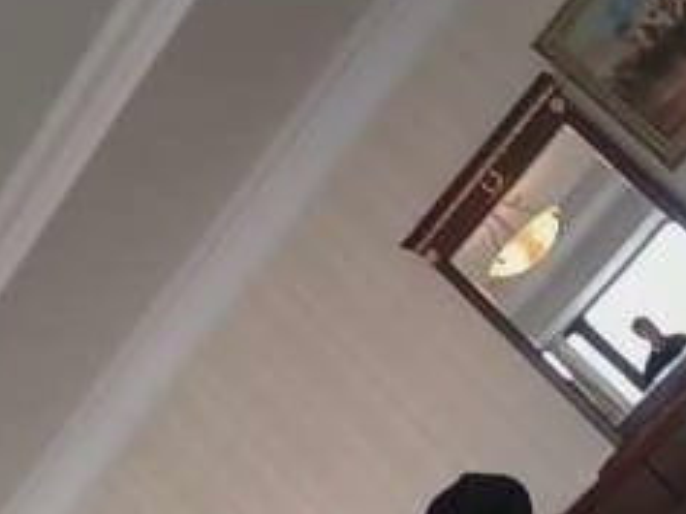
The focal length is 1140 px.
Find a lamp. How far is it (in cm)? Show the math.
Pixel: (536, 236)
Edges: (495, 278), (559, 215)
Size in pixels = sqrt((559 - 495)^2 + (278 - 215)^2) = 90 px
Actual size: about 29.4 cm
Depth = focal length * actual size / size in pixels = 1140 * 29.4 / 90 = 372.4 cm
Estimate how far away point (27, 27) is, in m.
2.783
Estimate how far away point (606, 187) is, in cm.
358.6
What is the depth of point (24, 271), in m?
3.374
